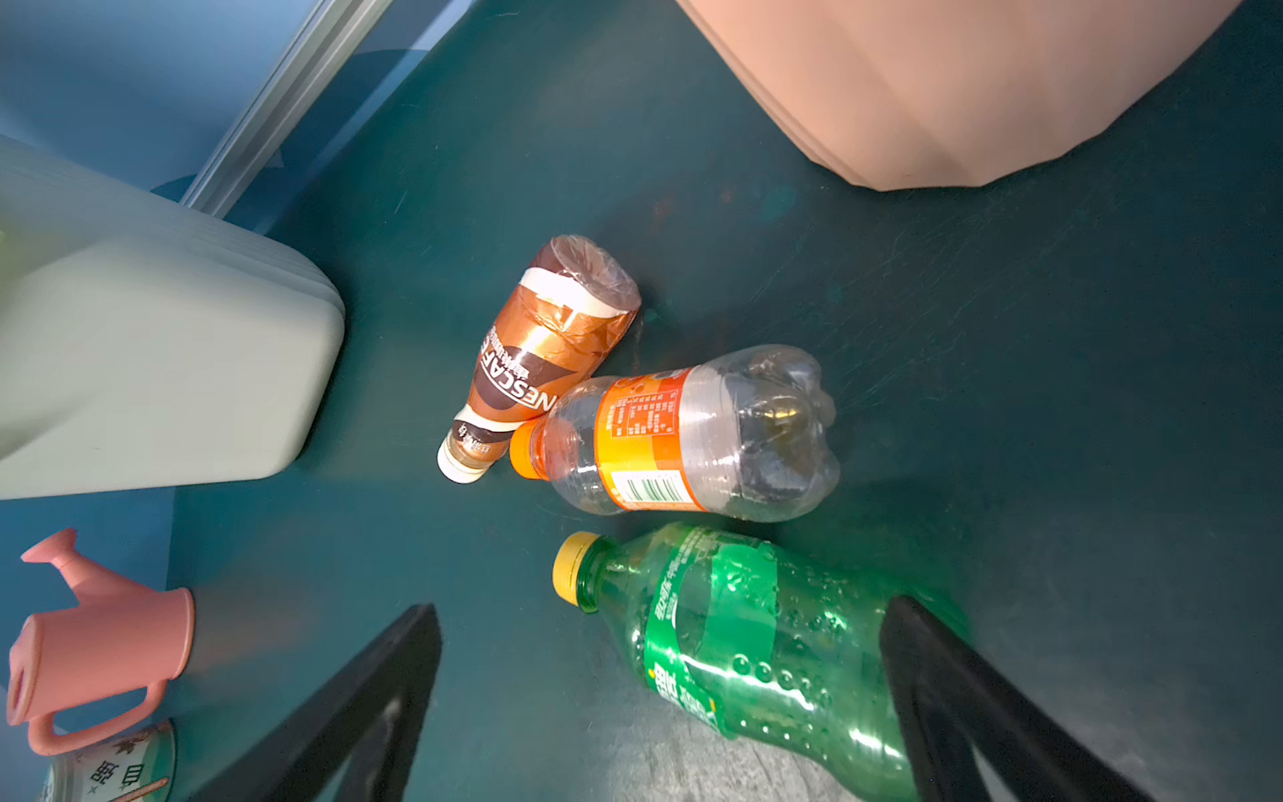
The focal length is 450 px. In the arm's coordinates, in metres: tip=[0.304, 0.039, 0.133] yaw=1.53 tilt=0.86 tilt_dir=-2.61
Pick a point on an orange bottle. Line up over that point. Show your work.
Orange bottle: pixel (679, 439)
Where the gripper would land: (753, 570)
Offset right in the image ≈ -0.023 m
Offset up in the image ≈ 0.043 m
Image right, in the arm's axes = (cos(yaw), sin(yaw)) = (cos(1.53), sin(1.53)) = (0.041, 0.999)
Image up, in the arm's axes = (-sin(yaw), cos(yaw)) = (-0.999, 0.041)
Move = offset right · image right + offset up · image up = -0.023 · (0.041, 0.999) + 0.043 · (-0.999, 0.041) = (-0.044, -0.021) m
Target = tip + move = (0.304, 0.039) + (-0.044, -0.021) = (0.260, 0.018) m
Distance to move = √((-0.044)² + (-0.021)²) = 0.049 m
Lined up before the move (within 0.02 m)? 0.049 ≥ 0.02, so no
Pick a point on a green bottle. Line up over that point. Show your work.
Green bottle: pixel (750, 639)
Where the gripper would land: (753, 570)
Offset right in the image ≈ 0.001 m
Offset up in the image ≈ -0.018 m
Image right, in the arm's axes = (cos(yaw), sin(yaw)) = (cos(1.53), sin(1.53)) = (0.041, 0.999)
Image up, in the arm's axes = (-sin(yaw), cos(yaw)) = (-0.999, 0.041)
Move = offset right · image right + offset up · image up = 0.001 · (0.041, 0.999) + (-0.018) · (-0.999, 0.041) = (0.018, 0.000) m
Target = tip + move = (0.304, 0.039) + (0.018, 0.000) = (0.322, 0.039) m
Distance to move = √(0.018² + 0.000²) = 0.018 m
Lined up before the move (within 0.02 m)? 0.018 < 0.02, so yes
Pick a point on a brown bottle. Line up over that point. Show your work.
Brown bottle: pixel (542, 349)
Where the gripper would land: (753, 570)
Offset right in the image ≈ -0.098 m
Offset up in the image ≈ 0.088 m
Image right, in the arm's axes = (cos(yaw), sin(yaw)) = (cos(1.53), sin(1.53)) = (0.041, 0.999)
Image up, in the arm's axes = (-sin(yaw), cos(yaw)) = (-0.999, 0.041)
Move = offset right · image right + offset up · image up = -0.098 · (0.041, 0.999) + 0.088 · (-0.999, 0.041) = (-0.092, -0.094) m
Target = tip + move = (0.304, 0.039) + (-0.092, -0.094) = (0.212, -0.055) m
Distance to move = √((-0.092)² + (-0.094)²) = 0.132 m
Lined up before the move (within 0.02 m)? 0.132 ≥ 0.02, so no
